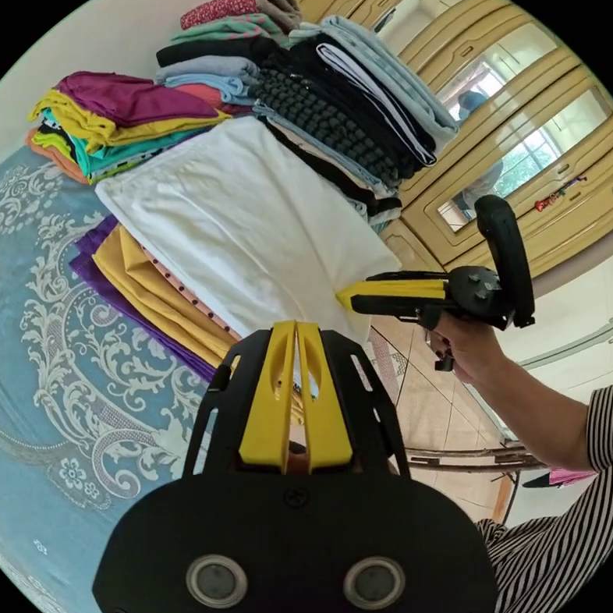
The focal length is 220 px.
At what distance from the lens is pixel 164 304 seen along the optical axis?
0.896 ft

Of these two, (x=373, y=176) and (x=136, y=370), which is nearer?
(x=136, y=370)

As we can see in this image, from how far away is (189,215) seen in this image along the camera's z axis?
0.925ft

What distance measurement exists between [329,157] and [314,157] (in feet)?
0.132

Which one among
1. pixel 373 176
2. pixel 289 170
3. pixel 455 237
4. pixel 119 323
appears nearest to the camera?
pixel 119 323

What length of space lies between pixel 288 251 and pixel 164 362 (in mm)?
250

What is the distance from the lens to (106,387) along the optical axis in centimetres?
21.7

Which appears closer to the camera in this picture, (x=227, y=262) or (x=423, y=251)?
(x=227, y=262)

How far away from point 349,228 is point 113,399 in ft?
1.649

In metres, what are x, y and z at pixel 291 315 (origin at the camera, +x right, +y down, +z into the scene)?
(-0.019, 0.011, 0.278)

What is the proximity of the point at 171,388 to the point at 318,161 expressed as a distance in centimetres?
62.0

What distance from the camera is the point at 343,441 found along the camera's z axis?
0.062 metres

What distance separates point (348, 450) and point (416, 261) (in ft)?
5.743

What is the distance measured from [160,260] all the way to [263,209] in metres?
0.183

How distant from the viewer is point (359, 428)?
0.066m

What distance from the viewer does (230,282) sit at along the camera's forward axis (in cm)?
27.1

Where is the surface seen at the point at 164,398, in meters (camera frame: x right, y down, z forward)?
(-0.202, 0.126, 0.254)

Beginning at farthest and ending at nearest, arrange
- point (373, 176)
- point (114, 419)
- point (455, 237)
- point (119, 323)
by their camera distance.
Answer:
1. point (455, 237)
2. point (373, 176)
3. point (119, 323)
4. point (114, 419)

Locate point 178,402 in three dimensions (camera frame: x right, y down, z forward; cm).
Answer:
(-18.3, 13.3, 26.1)

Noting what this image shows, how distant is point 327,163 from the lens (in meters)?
0.533

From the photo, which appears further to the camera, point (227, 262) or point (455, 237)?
point (455, 237)

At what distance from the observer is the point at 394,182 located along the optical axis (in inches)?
20.82

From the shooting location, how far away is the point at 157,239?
0.257 m
